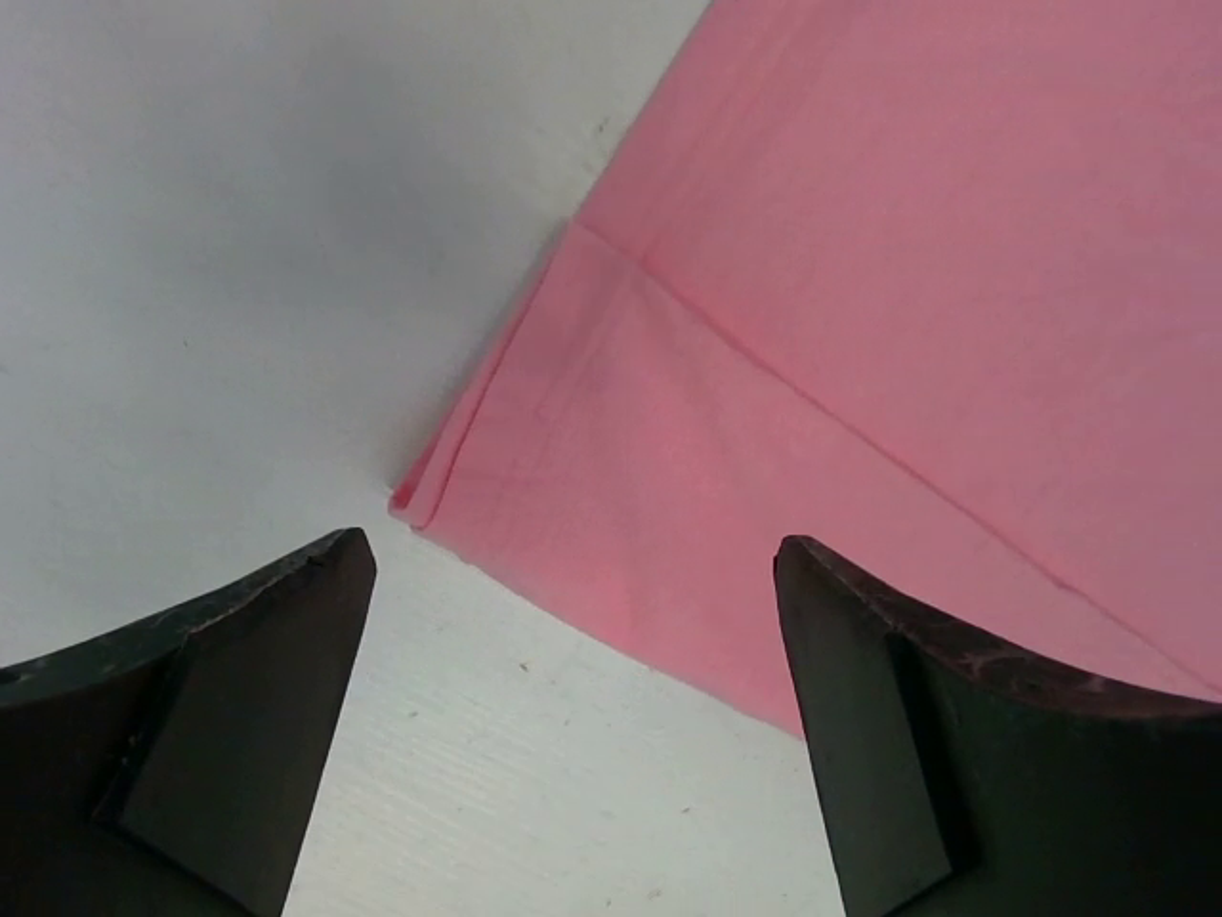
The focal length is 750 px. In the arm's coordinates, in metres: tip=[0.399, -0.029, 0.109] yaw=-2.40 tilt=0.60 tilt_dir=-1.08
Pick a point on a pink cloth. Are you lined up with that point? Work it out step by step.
Pink cloth: at (881, 297)
Where the gripper would land if it went straight down: (534, 432)
Error right in the image ≈ 0.108 m
Error up in the image ≈ 0.039 m
Image right, in the arm's axes = (cos(yaw), sin(yaw)) = (cos(-2.40), sin(-2.40)) = (-0.737, -0.675)
Image up, in the arm's axes = (-sin(yaw), cos(yaw)) = (0.675, -0.737)
Move = error right × image right + error up × image up = 0.108 × (-0.737, -0.675) + 0.039 × (0.675, -0.737) = (-0.053, -0.102) m
New position = tip + move = (0.399, -0.029) + (-0.053, -0.102) = (0.346, -0.131) m
Length of the move = √((-0.053)² + (-0.102)²) = 0.115 m
Lined up (within 0.02 m)? 0.115 ≥ 0.02, so no
